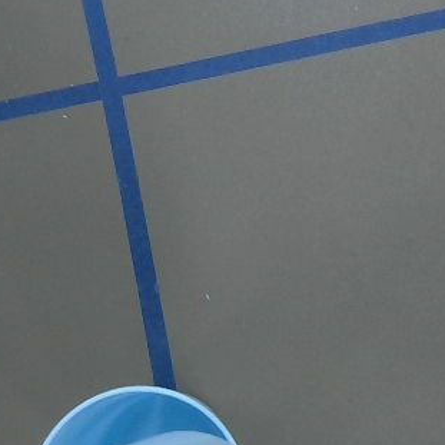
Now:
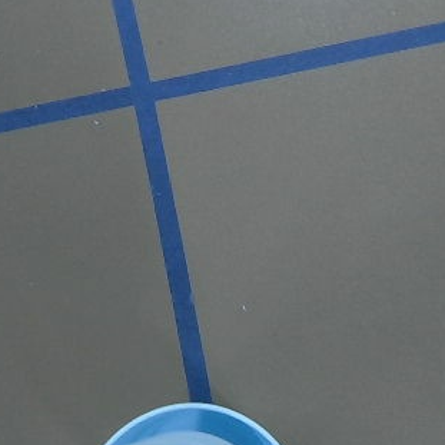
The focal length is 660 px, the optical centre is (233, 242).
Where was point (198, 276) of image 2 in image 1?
[163, 266]
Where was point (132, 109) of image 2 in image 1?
[99, 103]
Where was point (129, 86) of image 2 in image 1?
[97, 81]
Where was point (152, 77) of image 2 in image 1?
[119, 73]
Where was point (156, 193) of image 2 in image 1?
[123, 186]
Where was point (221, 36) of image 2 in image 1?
[187, 32]
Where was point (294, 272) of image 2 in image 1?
[256, 262]
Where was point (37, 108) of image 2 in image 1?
[8, 102]
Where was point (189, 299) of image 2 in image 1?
[154, 289]
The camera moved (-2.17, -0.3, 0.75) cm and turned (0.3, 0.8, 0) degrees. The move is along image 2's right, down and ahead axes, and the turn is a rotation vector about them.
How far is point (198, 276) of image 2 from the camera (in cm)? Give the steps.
In image 1: (163, 266)
Lens distortion: small
Corrected for the turn = (163, 266) rotated by (-0.3, -0.8, 0) degrees = (154, 270)
Shift in x = 154 - 198 = -44 px
Pixels from centre = 154 - 233 = -79 px
Depth = (focal length * move right - pixels from centre * move ahead) / shift = (660 * (-2.17) - (-79) * 0.75) / (-44) = (-1432.2 - (-59.25)) / (-44) = -1372.95 / (-44) = 31.2 cm
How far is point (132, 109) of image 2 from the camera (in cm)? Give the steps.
In image 1: (99, 103)
Lens distortion: small
Corrected for the turn = (99, 103) rotated by (-0.3, -0.8, 0) degrees = (90, 106)
Shift in x = 90 - 132 = -42 px
Pixels from centre = 90 - 233 = -143 px
Depth = (focal length * move right - pixels from centre * move ahead) / shift = (660 * (-2.17) - (-143) * 0.75) / (-42) = (-1432.2 - (-107.25)) / (-42) = -1324.95 / (-42) = 31.5 cm
